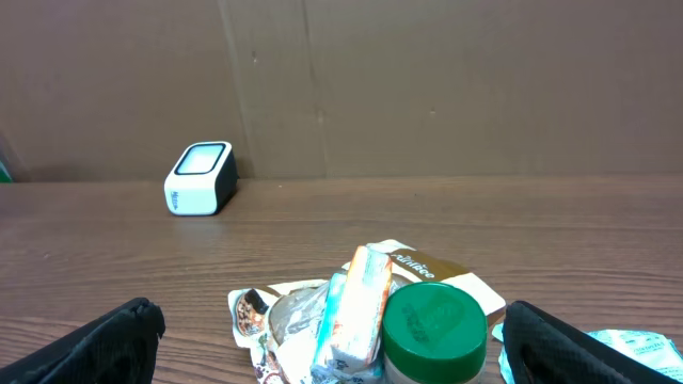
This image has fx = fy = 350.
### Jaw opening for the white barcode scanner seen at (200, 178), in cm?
11.9 centimetres

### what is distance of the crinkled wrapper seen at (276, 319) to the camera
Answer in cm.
30.1 centimetres

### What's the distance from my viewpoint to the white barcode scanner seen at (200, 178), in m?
0.547 metres

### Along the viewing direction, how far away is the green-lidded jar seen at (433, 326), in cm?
21.2 centimetres

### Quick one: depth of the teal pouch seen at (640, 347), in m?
0.245 metres

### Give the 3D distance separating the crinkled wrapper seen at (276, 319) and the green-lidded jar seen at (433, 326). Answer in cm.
14.6 centimetres

